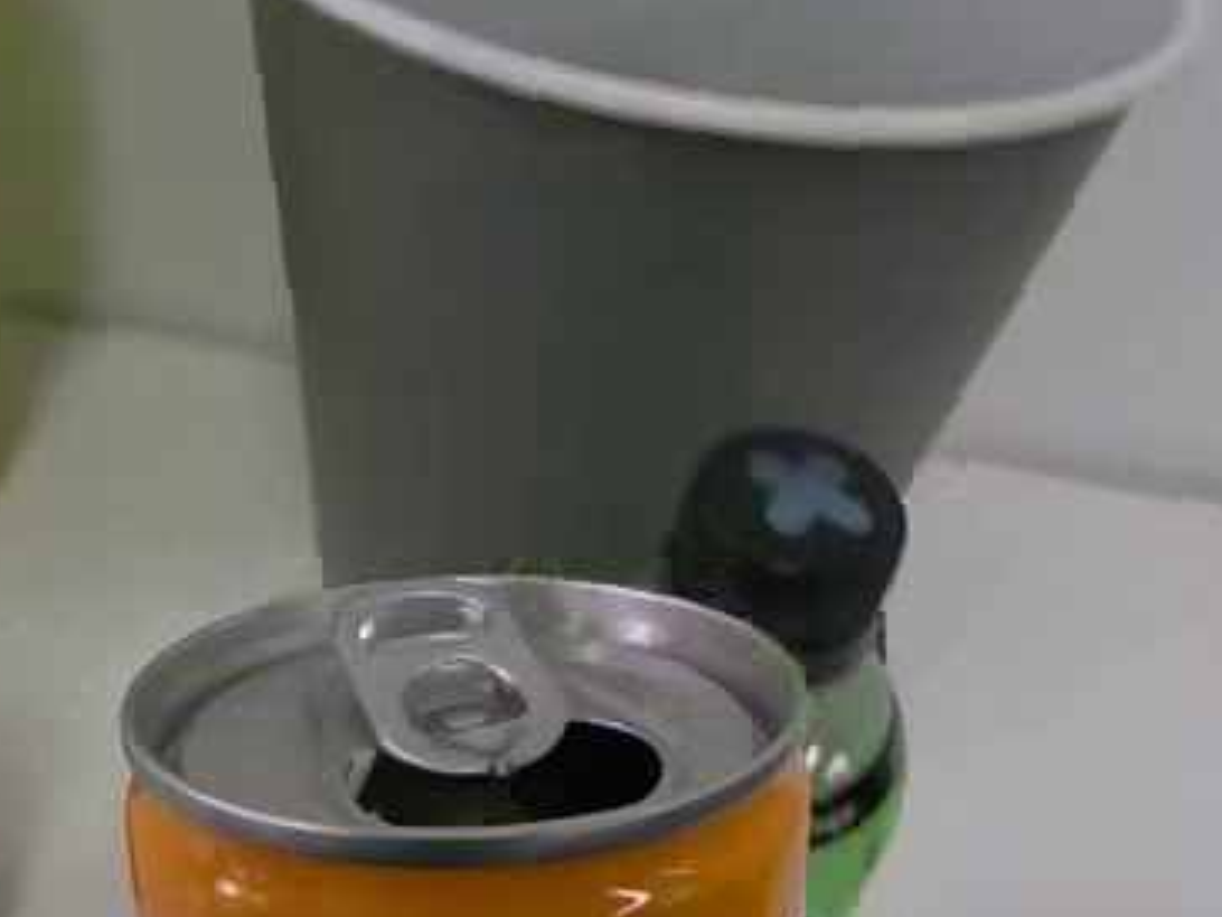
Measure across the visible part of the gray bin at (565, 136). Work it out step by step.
Real size: about 18.1 cm
Opposite edges: (278, 203), (1177, 58)
Size in pixels = sqrt((1177 - 278)^2 + (203 - 58)^2) = 911 px
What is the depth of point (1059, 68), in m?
0.31
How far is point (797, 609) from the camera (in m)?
0.17
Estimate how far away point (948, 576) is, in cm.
46.1
